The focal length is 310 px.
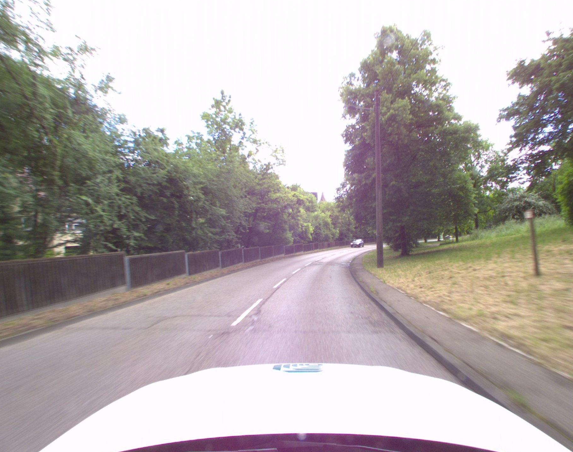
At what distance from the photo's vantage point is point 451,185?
2086 centimetres

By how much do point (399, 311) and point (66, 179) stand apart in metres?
17.2

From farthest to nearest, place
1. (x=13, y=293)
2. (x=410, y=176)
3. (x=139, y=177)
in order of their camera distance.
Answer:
(x=410, y=176) > (x=139, y=177) > (x=13, y=293)

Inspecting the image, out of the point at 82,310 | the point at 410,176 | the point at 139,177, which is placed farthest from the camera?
the point at 410,176

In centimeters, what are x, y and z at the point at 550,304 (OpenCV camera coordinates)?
(484, 143, 543)

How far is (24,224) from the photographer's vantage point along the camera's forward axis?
1428 centimetres

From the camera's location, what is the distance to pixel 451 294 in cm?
779

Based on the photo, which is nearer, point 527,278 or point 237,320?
point 237,320

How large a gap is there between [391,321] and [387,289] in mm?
3942

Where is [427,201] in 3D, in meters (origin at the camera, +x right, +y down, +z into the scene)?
(10.11, -1.70, 21.98)

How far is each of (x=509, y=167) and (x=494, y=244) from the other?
662cm

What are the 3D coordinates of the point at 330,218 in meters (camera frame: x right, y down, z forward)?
(8.81, -1.40, 61.46)

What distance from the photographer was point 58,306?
261 inches

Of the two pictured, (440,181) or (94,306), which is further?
(440,181)

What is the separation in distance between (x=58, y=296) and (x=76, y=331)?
1.44 meters

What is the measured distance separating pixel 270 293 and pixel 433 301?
498 centimetres

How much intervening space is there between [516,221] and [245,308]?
126 feet

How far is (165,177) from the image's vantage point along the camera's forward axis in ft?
53.4

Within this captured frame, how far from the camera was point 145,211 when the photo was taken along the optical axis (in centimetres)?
1666

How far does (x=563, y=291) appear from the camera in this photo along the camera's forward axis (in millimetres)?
5981

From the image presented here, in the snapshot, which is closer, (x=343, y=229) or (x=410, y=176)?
(x=410, y=176)

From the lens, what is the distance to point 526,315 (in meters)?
5.13

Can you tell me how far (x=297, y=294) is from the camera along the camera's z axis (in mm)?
9756
